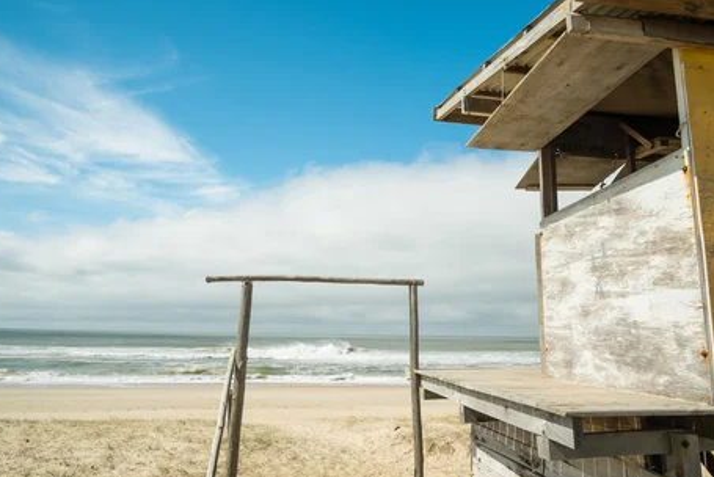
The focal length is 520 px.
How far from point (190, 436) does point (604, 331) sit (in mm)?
9556

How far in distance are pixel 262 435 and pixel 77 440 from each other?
3540mm

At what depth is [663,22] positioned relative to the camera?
3.50 meters

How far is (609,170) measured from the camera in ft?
21.2

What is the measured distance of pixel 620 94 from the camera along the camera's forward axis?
5.28m

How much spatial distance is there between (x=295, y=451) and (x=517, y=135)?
26.2 feet

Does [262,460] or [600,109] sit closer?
[600,109]

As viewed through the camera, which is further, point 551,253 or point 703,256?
point 551,253

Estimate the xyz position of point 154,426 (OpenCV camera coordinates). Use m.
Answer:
(-4.51, 4.22, 12.03)

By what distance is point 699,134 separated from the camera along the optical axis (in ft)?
11.0

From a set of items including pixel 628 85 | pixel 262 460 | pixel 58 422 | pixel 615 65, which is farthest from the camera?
pixel 58 422

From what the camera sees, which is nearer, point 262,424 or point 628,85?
point 628,85

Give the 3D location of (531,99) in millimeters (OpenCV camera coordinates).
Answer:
(1647, -1308, 4760)

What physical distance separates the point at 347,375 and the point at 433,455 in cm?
2294

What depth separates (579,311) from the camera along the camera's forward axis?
462 centimetres

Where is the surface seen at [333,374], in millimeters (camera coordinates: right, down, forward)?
(-1444, 8758, 33587)

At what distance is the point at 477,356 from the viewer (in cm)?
5160

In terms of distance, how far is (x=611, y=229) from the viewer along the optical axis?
4161mm

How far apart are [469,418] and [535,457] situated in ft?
2.74

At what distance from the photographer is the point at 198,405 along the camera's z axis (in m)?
19.6

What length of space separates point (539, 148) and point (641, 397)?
3.28 metres

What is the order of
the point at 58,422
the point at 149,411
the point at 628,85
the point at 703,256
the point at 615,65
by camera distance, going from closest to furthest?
the point at 703,256 < the point at 615,65 < the point at 628,85 < the point at 58,422 < the point at 149,411

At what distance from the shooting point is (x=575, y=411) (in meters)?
2.67
